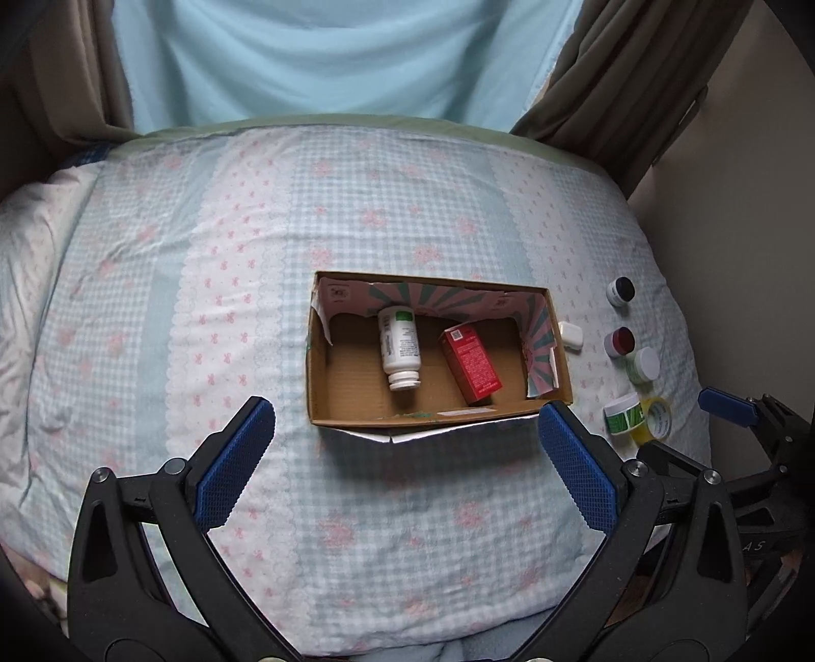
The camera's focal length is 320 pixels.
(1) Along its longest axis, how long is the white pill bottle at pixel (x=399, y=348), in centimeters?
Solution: 11.0
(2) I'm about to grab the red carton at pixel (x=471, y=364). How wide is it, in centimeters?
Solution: 5.5
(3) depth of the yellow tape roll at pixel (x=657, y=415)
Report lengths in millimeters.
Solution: 465
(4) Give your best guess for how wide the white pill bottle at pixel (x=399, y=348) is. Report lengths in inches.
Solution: 1.9
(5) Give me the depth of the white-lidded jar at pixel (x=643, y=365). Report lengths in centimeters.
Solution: 47.6
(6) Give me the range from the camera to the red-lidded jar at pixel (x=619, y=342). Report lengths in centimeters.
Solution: 48.7
